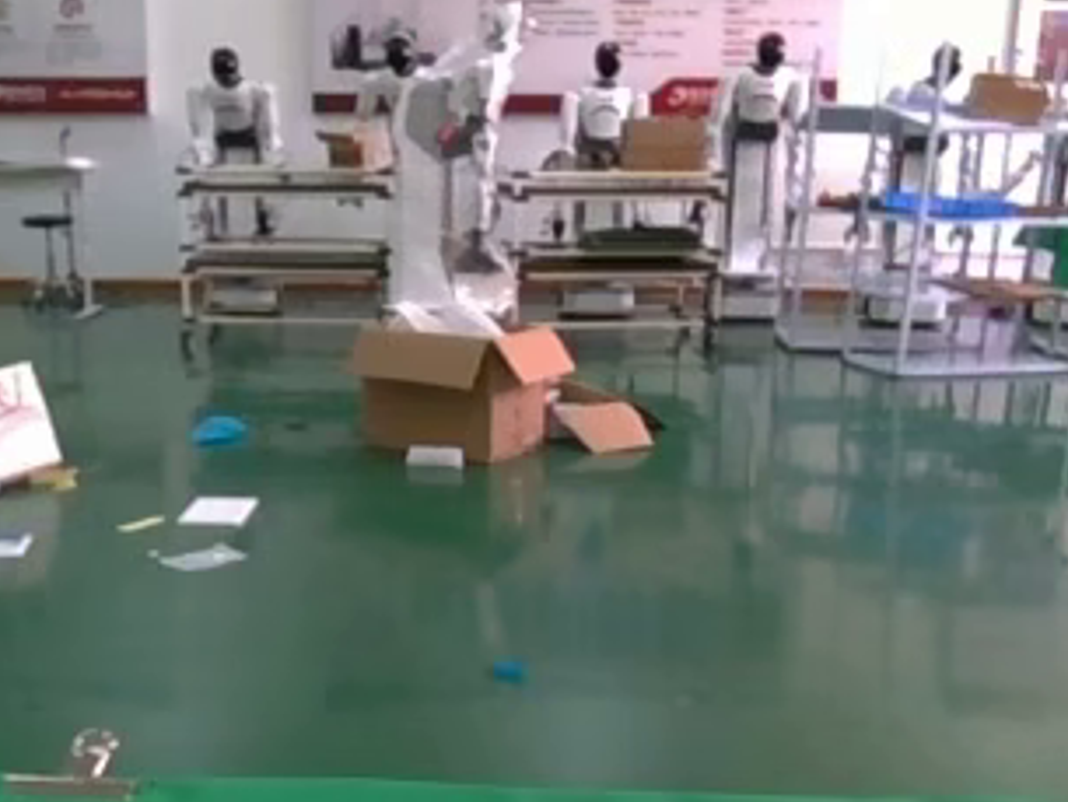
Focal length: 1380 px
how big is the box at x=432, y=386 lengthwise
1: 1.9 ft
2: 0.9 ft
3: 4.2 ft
1
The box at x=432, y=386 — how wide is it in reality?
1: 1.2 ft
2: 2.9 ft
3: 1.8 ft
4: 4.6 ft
1
